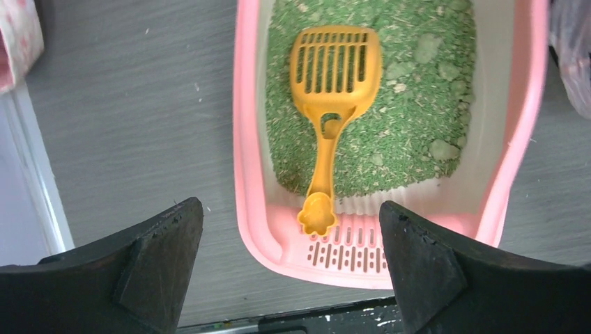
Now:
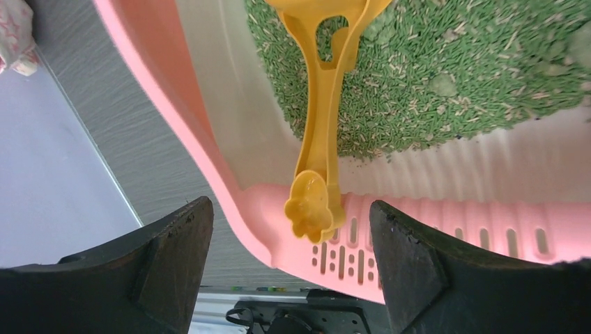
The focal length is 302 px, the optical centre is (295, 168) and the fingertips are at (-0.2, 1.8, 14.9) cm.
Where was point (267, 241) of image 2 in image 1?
[280, 241]
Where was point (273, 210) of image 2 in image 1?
[285, 220]
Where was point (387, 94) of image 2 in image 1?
[346, 160]
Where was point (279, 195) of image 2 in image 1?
[287, 212]
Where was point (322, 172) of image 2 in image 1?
[327, 193]
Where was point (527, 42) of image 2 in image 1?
[414, 143]
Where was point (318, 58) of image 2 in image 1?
[321, 132]
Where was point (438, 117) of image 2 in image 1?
[372, 177]
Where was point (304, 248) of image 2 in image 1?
[304, 247]
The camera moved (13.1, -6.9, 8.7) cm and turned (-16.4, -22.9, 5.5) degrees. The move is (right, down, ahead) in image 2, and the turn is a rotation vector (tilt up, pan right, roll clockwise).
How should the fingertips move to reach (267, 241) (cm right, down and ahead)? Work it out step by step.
Match in image 1: (280, 241)
Lens distortion: small
Without the rotation = (280, 241) rotated by (16.4, 22.9, -5.5) degrees = (408, 149)
Disparity in x = 408 - 267 = 141 px
Pixels from centre = 408 - 295 = 113 px
Depth = (focal length × move right - pixels from centre × move ahead) / disparity = (302 × 13.1 - 113 × 8.7) / 141 = (3956.2 - 983.1) / 141 = 2973.1 / 141 = 21.1 cm
Right of the camera = (x - centre x) × depth / focal length = (267 - 295) × 21.1 / 302 = -2.0 cm
Down from the camera = (y - centre y) × depth / focal length = (241 - 168) × 21.1 / 302 = 5.1 cm
Offset = (right, down, depth) - fingertips = (-2.0, 5.1, 21.1) - (-0.2, 1.8, 14.9) = (-1.8, 3.3, 6.2) cm
Between the fingers? no
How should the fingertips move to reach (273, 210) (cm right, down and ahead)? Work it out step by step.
Match in image 1: (285, 220)
Lens distortion: small
Without the rotation = (285, 220) rotated by (16.4, 22.9, -5.5) degrees = (412, 127)
Disparity in x = 412 - 273 = 139 px
Pixels from centre = 412 - 295 = 117 px
Depth = (focal length × move right - pixels from centre × move ahead) / disparity = (302 × 13.1 - 117 × 8.7) / 139 = (3956.2 - 1017.9) / 139 = 2938.3 / 139 = 21.1 cm
Right of the camera = (x - centre x) × depth / focal length = (273 - 295) × 21.1 / 302 = -1.5 cm
Down from the camera = (y - centre y) × depth / focal length = (210 - 168) × 21.1 / 302 = 2.9 cm
Offset = (right, down, depth) - fingertips = (-1.5, 2.9, 21.1) - (-0.2, 1.8, 14.9) = (-1.3, 1.1, 6.2) cm
Between the fingers? no
